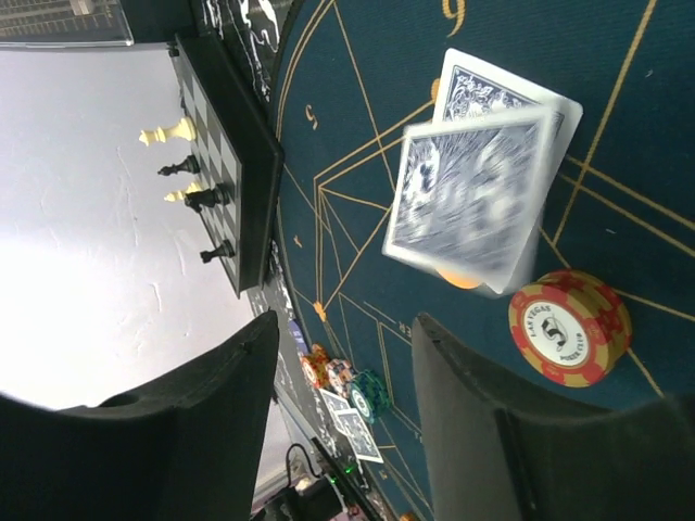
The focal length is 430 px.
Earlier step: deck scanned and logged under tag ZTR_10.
Depth comparison between the spot at pixel x=298, y=161 and the red chip at x=570, y=326: which is farther? Reply in plain English.
My answer is the spot at pixel x=298, y=161.
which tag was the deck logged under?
ZTR_10
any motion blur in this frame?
Yes, the top playing card near the gripper is motion-blurred.
What distance separates the blurred card at x=466, y=202 from the camera? Report lengths in centimeters. Reply in plain English.
Approximately 18.2cm.
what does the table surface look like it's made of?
It looks like dark felt or a similar fabric with printed lines.
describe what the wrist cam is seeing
A two-jaw gripper is over a dark game table with playing cards and poker chips, with a chessboard off to the side.
Relative to the camera, is the chessboard at x=222, y=164 nearer than the mat at x=358, y=141? Reply YES or NO.
NO
